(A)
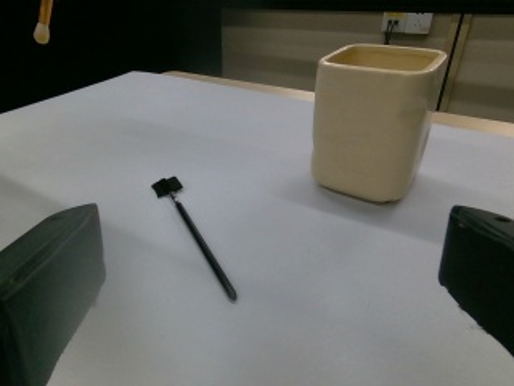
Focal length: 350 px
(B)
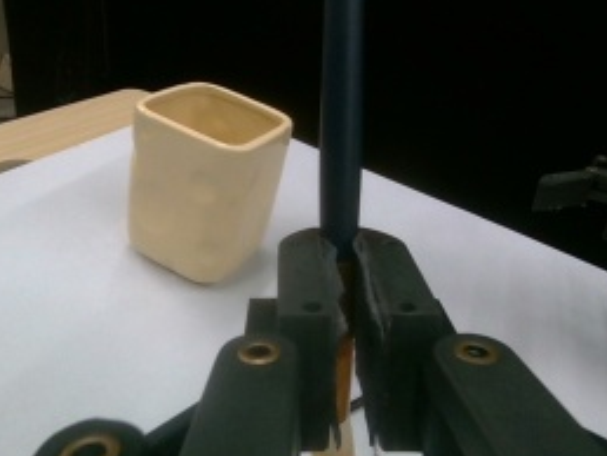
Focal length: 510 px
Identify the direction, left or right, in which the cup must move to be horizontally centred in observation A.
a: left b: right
a: left
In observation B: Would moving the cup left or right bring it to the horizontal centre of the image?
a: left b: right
b: right
